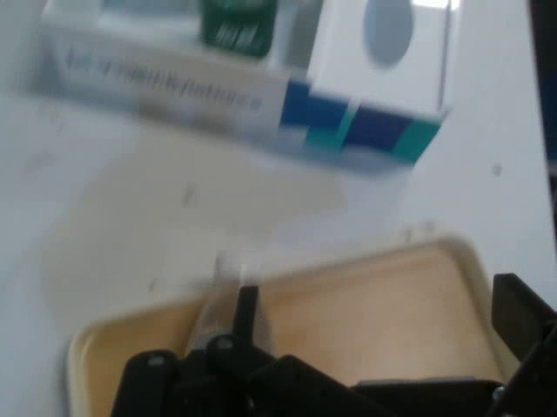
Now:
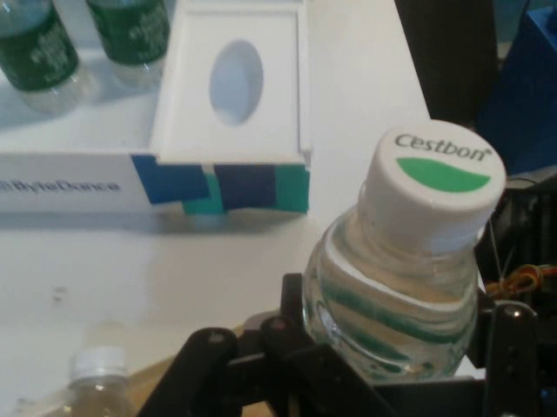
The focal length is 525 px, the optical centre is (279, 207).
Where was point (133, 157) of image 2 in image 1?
[290, 81]
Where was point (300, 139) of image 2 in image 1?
[443, 97]
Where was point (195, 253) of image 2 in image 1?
[309, 179]
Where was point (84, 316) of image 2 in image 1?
[208, 214]
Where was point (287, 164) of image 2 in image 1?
[426, 119]
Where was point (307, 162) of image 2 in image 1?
[441, 120]
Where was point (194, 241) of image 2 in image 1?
[309, 168]
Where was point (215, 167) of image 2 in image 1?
[359, 106]
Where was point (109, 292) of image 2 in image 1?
[231, 197]
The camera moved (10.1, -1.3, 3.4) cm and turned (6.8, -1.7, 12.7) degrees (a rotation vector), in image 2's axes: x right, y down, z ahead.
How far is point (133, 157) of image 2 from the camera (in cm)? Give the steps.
Same point in image 1: (290, 81)
Lens distortion: small
Without the rotation = (290, 81) rotated by (-6.8, 1.7, -12.7) degrees = (284, 144)
Parallax in x = 284 - 133 = 151 px
Pixels from centre = 284 - 279 = 5 px
Depth = (focal length × move right - pixels from centre × move ahead) / parallax = (525 × 10.1 - 5 × 3.4) / 151 = (5302.5 - 17) / 151 = 5285.5 / 151 = 35.0 cm
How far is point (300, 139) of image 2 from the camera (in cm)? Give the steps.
Same point in image 1: (443, 97)
Lens distortion: small
Without the rotation = (443, 97) rotated by (-6.8, 1.7, -12.7) degrees = (435, 125)
Parallax in x = 435 - 300 = 135 px
Pixels from centre = 435 - 279 = 156 px
Depth = (focal length × move right - pixels from centre × move ahead) / parallax = (525 × 10.1 - 156 × 3.4) / 135 = (5302.5 - 530.4) / 135 = 4772.1 / 135 = 35.3 cm
